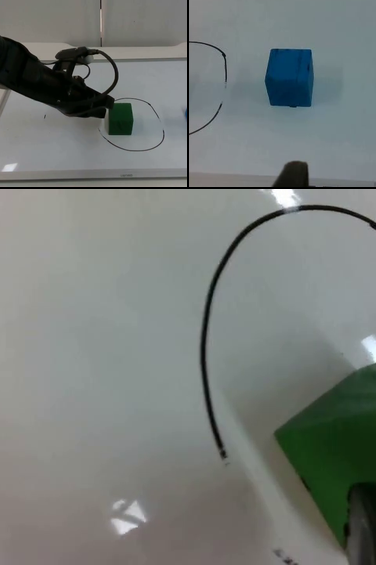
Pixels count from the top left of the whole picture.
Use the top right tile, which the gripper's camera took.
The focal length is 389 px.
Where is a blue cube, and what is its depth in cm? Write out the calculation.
Position in the image: (290, 77)
Opposite edges: (289, 48), (289, 106)
Span in pixels = 106 - 48 = 58 px
Actual span: about 6.9 cm
Distance from the camera = focal length * actual span / span in pixels = 389 * 6.9 / 58 = 46.3 cm
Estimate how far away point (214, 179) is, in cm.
41.5
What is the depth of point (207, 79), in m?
0.51
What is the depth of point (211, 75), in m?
0.51
